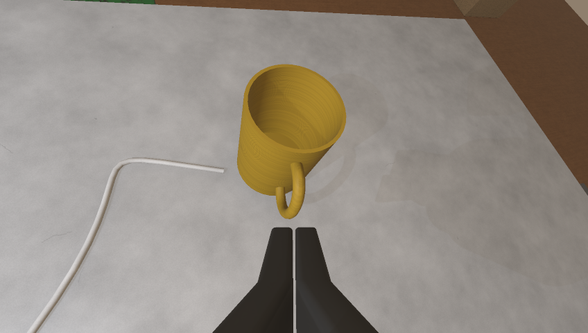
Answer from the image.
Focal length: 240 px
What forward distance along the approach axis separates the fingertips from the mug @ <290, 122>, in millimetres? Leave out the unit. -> 198
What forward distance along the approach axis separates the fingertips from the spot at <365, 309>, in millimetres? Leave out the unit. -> 107
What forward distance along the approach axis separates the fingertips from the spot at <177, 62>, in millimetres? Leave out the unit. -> 258
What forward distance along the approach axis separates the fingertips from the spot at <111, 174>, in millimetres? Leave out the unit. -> 141
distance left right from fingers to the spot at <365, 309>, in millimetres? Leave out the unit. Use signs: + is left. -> -74
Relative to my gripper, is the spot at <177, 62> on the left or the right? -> left
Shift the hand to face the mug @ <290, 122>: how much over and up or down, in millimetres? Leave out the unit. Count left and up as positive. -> +3, +18
